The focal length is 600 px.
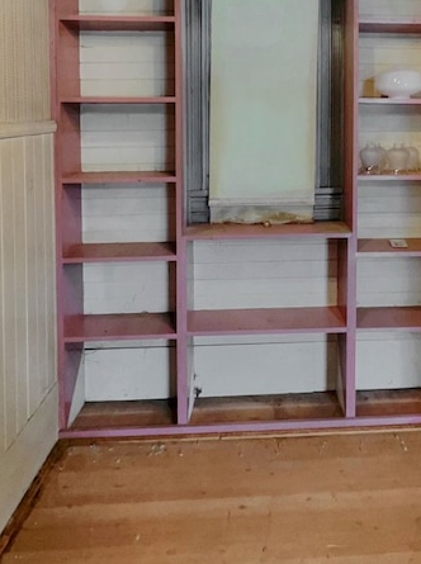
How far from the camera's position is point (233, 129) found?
8.53 feet

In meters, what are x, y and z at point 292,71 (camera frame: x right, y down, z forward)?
(0.36, -0.92, 2.54)

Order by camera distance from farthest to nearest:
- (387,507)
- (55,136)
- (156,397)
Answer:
(156,397)
(55,136)
(387,507)

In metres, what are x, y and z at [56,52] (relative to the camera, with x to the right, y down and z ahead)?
(-0.61, -0.93, 2.43)

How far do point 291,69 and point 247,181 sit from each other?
1.73 ft

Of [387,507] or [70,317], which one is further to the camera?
[70,317]

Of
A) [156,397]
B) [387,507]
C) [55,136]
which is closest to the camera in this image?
[387,507]

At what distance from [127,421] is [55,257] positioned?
0.78m

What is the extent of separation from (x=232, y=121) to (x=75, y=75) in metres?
0.73

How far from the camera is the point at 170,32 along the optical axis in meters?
2.63

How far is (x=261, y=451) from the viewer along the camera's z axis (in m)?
2.51

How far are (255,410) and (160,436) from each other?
1.47ft

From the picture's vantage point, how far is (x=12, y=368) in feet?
7.04

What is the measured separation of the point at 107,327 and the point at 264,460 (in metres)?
0.87

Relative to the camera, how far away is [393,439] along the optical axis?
8.30 ft

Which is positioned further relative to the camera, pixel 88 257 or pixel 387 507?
pixel 88 257

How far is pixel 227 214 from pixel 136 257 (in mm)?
457

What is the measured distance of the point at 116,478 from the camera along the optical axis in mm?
2395

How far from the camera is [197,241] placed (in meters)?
2.76

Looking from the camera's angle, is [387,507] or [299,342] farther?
[299,342]

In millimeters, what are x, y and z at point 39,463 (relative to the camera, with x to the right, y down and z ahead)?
(-632, 674, 2441)

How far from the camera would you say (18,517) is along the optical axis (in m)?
2.17

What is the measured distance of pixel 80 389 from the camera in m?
2.90
